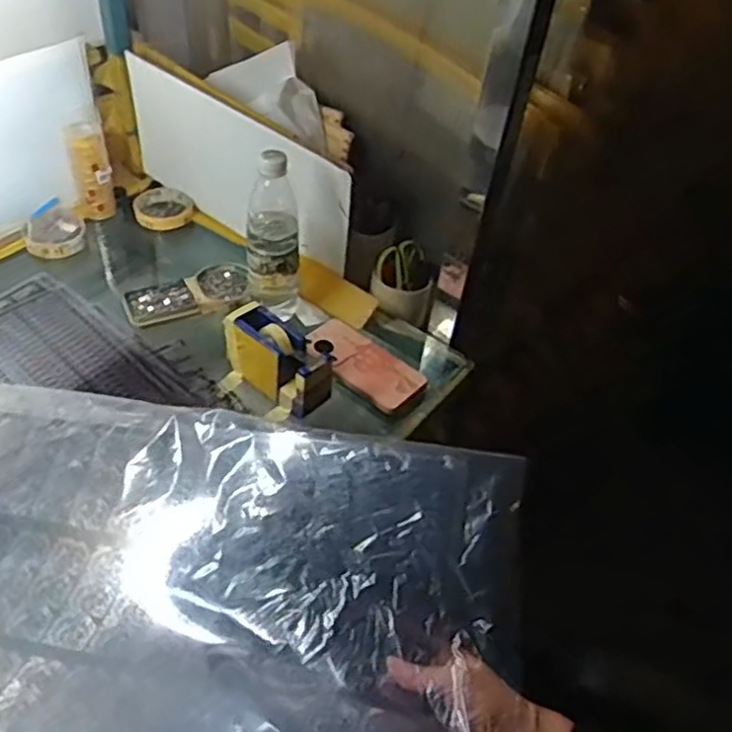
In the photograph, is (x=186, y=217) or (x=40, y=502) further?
(x=186, y=217)

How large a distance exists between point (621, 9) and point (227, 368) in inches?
28.91

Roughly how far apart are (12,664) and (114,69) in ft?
2.741

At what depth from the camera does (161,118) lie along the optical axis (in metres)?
1.056

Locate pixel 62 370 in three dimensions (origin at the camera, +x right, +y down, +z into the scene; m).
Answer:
(-0.365, 0.006, 0.857)

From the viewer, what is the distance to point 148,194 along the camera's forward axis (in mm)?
1150

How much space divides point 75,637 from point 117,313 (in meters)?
0.468

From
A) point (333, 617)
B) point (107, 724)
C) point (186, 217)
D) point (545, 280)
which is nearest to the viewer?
point (107, 724)

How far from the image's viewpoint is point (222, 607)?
1.992 feet

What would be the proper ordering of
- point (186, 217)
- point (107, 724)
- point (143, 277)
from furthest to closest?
1. point (143, 277)
2. point (186, 217)
3. point (107, 724)

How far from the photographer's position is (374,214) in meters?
1.075

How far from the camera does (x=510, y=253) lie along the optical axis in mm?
881

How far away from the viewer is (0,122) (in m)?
1.029

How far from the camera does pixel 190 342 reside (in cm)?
91.6

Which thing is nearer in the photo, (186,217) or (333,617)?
(333,617)

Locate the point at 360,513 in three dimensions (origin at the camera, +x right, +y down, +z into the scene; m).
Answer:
(-0.005, 0.124, 0.603)

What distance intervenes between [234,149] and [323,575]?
24.96 inches

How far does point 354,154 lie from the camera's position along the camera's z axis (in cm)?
103.7

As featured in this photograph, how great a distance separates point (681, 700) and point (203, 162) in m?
0.938

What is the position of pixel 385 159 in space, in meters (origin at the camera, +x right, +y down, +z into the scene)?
(0.028, -0.291, 1.005)

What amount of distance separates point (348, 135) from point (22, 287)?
0.493 meters

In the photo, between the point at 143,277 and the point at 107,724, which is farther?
the point at 143,277

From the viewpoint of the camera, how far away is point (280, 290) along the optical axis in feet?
2.971
